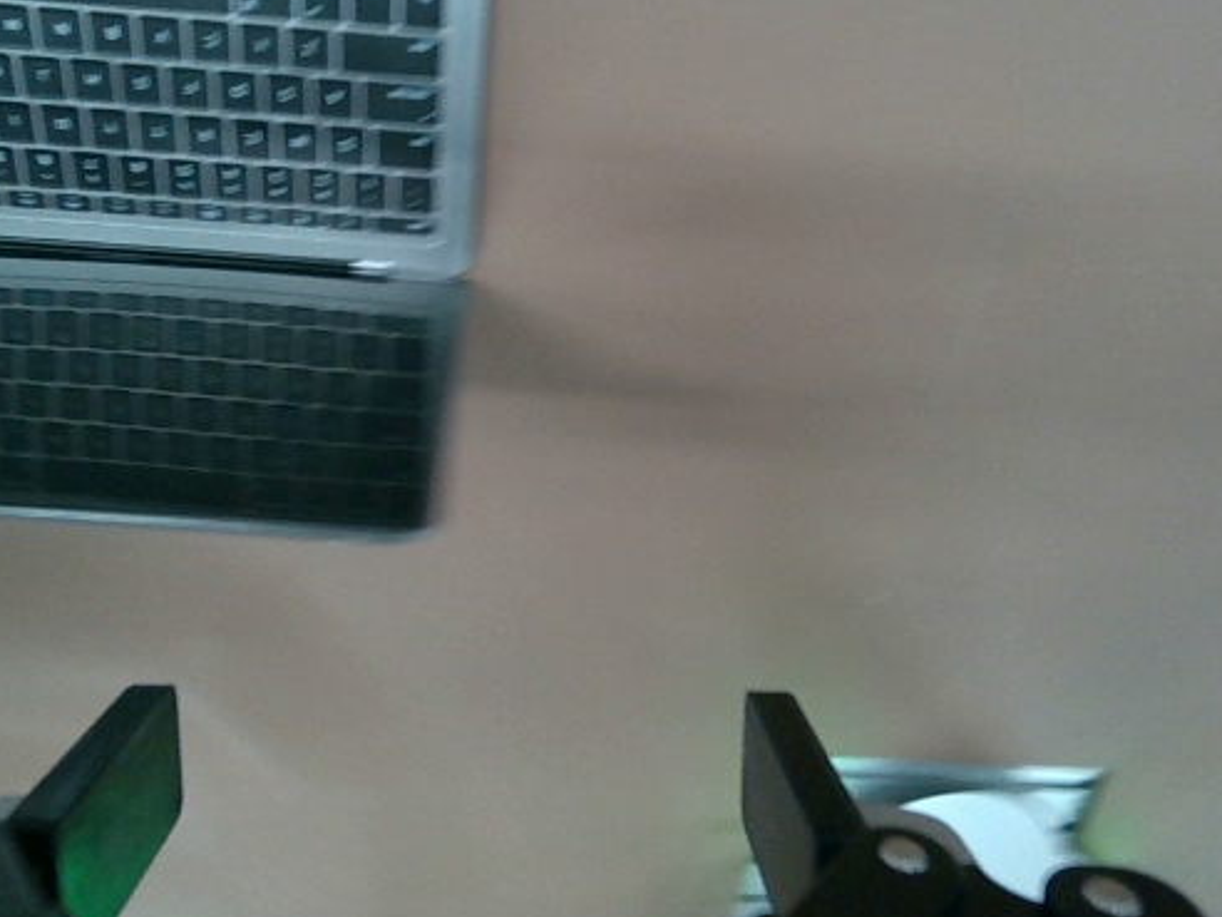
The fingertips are 28.0 cm off the table.
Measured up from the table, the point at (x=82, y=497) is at 18.2 cm.
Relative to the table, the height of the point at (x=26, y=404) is 13.2 cm.
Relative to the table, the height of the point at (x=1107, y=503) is 0.0 cm.
